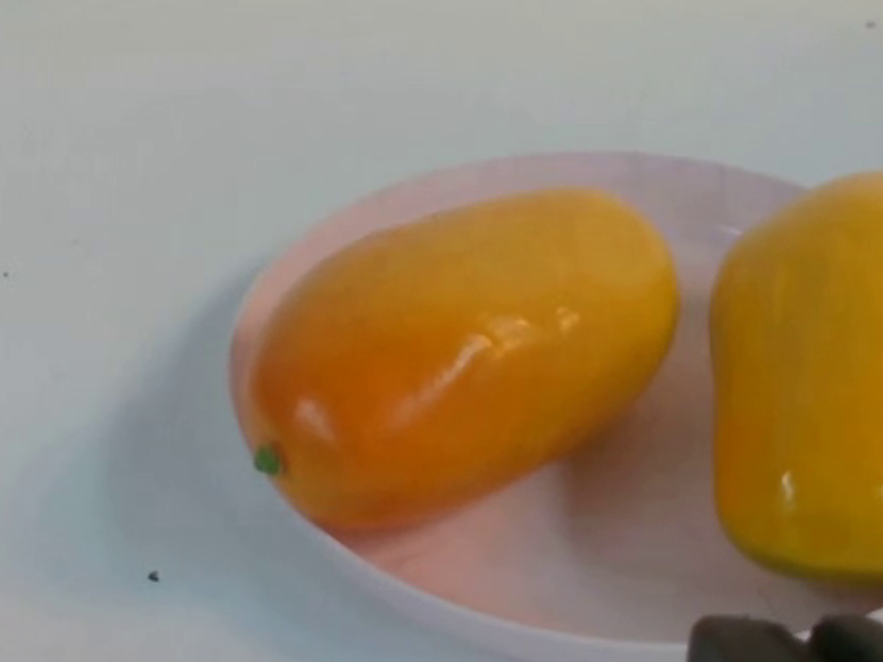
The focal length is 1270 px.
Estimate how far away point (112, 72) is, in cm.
48.3
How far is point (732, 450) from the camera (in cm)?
26.1
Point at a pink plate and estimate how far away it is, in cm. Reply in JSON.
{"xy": [584, 568], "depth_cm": 28.3}
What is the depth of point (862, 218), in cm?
27.1
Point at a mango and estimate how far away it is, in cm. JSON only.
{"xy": [466, 342], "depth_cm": 26.1}
